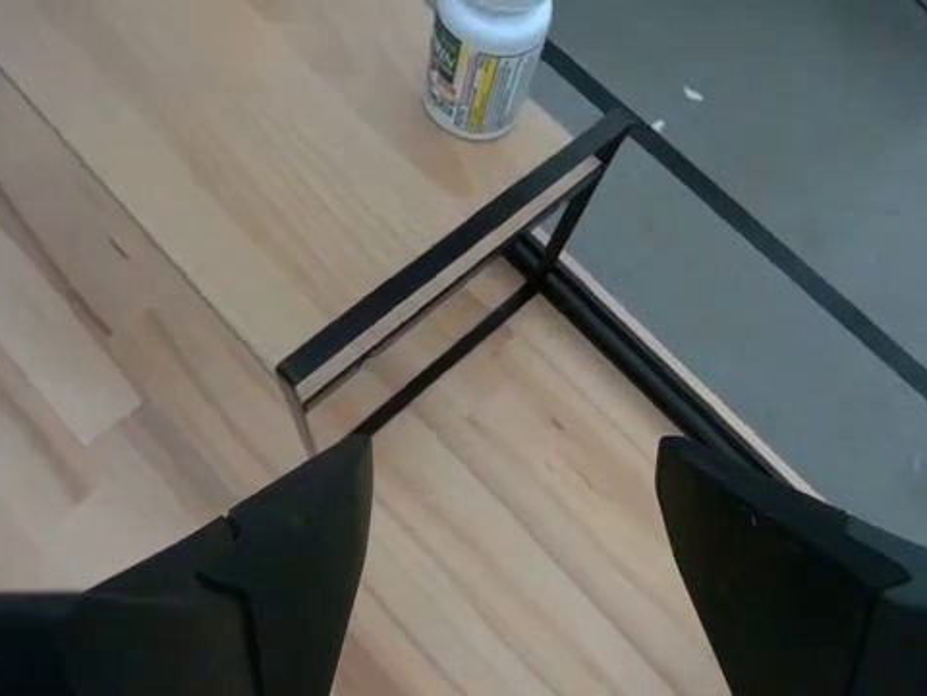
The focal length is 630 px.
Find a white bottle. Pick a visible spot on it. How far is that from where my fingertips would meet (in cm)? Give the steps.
Where the fingertips would meet: at (524, 459), depth ≈ 10.9 cm
White bottle: at (491, 31), depth ≈ 25.3 cm
Ahead = object depth − fingertip depth = 25.3 − 10.9 = 14.4 cm
Right of the fingertips ≈ 0.1 cm
Down from the fingertips ≈ -14.8 cm
Straight-line distance = √(ahead² + right² + down²) = √(14.4² + 0.1² + (-14.8)²) = 20.6 cm
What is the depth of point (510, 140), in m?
0.321
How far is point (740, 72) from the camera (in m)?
1.806
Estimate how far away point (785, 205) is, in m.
1.651
